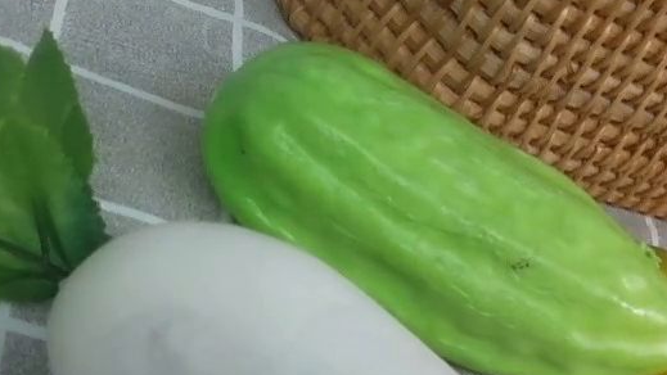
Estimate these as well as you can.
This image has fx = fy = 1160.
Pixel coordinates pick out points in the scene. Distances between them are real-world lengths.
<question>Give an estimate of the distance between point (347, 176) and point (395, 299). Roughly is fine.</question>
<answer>about 3 centimeters</answer>
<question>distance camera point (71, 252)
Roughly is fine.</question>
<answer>about 21 centimeters</answer>
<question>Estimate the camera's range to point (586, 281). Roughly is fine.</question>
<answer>about 28 centimeters</answer>
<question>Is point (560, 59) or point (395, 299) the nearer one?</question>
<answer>point (395, 299)</answer>
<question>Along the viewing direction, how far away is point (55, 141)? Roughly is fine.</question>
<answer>about 21 centimeters</answer>
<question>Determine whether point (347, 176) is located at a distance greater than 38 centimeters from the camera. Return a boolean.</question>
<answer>false</answer>
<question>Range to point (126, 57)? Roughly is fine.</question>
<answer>about 30 centimeters</answer>
